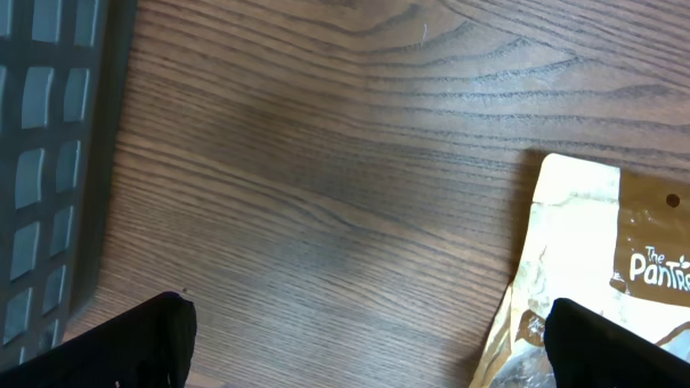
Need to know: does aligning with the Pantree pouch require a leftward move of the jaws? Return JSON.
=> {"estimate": false}
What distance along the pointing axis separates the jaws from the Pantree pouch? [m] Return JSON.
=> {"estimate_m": 0.091}
